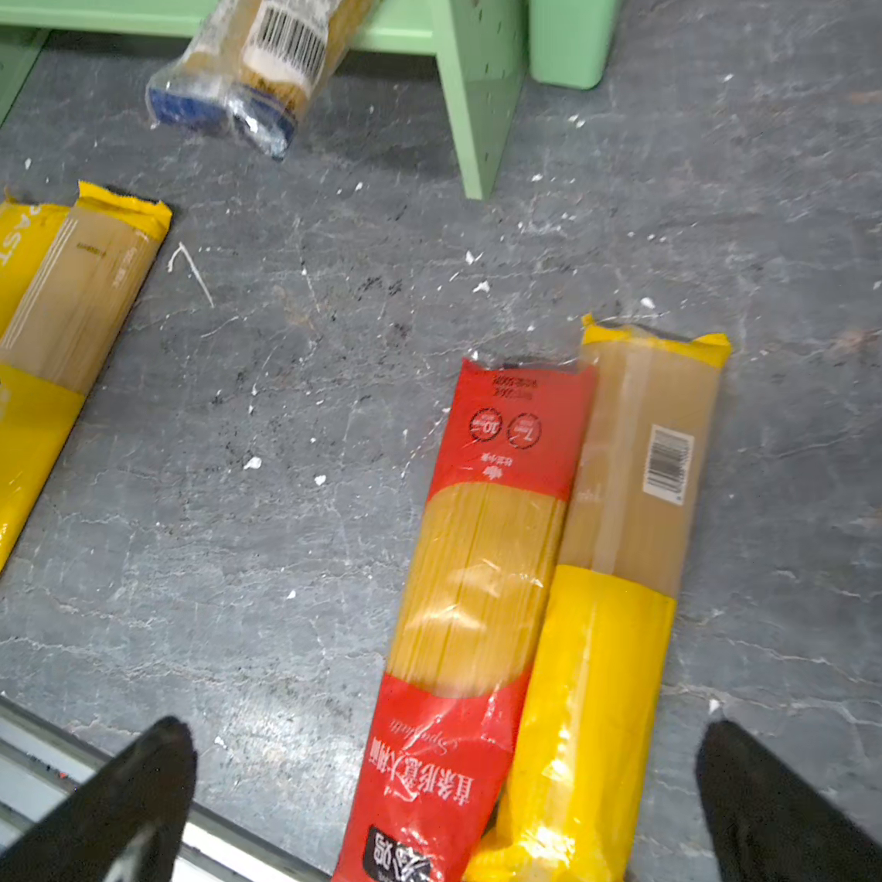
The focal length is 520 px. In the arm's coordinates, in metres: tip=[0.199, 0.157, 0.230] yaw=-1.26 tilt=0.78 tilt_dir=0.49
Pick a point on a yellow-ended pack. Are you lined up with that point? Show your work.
Yellow-ended pack: pixel (622, 544)
Going straight down, the gripper lands at: (516, 664)
Error right in the image ≈ 0.058 m
Error up in the image ≈ 0.057 m
Image right, in the arm's axes = (cos(yaw), sin(yaw)) = (cos(-1.26), sin(-1.26)) = (0.306, -0.952)
Image up, in the arm's axes = (-sin(yaw), cos(yaw)) = (0.952, 0.306)
Move = error right * image right + error up * image up = 0.058 * (0.306, -0.952) + 0.057 * (0.952, 0.306) = (0.072, -0.038) m
New position = tip + move = (0.199, 0.157) + (0.072, -0.038) = (0.271, 0.119) m
Distance to move = sqrt(0.072^2 + (-0.038)^2) = 0.081 m
Lined up (within 0.02 m)? 0.081 >= 0.02, so no
